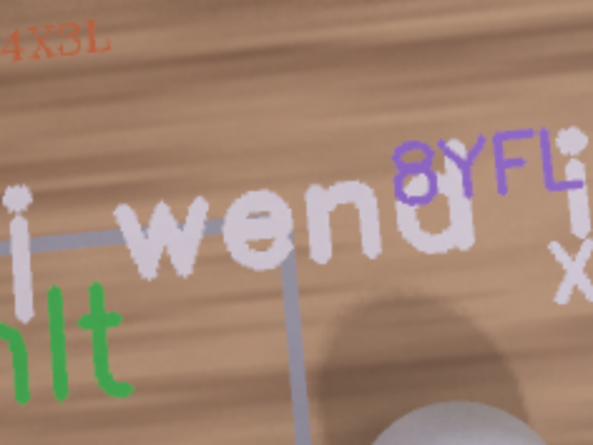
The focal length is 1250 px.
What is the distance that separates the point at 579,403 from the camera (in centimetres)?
21.6

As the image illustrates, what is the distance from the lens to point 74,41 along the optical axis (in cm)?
23.5

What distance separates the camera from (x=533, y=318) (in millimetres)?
218

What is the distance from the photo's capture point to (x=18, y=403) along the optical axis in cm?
22.9

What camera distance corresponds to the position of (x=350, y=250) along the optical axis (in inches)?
8.81

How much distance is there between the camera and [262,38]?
0.756ft

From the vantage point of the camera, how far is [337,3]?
0.229 meters
